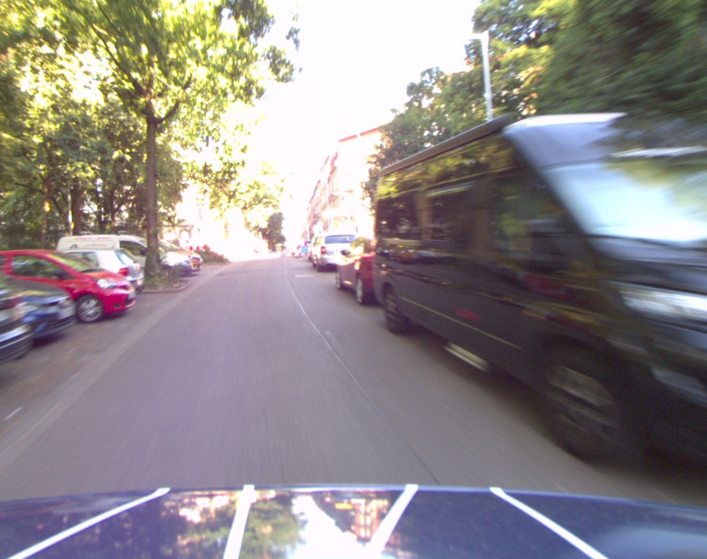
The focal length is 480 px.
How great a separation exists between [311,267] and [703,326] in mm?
18961

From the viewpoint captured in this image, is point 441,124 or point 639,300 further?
point 441,124

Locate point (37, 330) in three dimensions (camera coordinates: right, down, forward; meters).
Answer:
(-4.47, 0.75, 6.12)

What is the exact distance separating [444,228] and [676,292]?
278 cm

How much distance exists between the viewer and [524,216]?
13.7 feet

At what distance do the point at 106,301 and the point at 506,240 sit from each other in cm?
719

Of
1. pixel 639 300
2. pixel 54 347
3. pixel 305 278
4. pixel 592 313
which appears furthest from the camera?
pixel 305 278

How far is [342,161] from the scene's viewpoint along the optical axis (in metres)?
67.3

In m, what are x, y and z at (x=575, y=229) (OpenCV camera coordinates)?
(1.40, -0.34, 3.55)

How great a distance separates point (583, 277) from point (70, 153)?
2370 cm

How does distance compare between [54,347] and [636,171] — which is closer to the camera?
[636,171]

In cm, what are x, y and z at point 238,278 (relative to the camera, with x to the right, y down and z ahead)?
(-433, 0, 1749)

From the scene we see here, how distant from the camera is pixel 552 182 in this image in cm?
386

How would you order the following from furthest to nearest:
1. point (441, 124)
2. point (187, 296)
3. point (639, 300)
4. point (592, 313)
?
point (441, 124) → point (187, 296) → point (592, 313) → point (639, 300)

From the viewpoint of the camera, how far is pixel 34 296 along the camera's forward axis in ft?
21.9

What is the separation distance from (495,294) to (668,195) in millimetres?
1394

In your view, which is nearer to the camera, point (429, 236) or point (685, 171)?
point (685, 171)

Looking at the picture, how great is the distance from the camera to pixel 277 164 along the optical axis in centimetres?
3835

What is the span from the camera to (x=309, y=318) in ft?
30.5

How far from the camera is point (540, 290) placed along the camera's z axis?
357 centimetres

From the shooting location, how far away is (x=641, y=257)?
3.83m

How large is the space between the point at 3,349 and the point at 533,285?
15.9ft

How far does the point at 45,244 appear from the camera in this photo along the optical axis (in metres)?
24.0
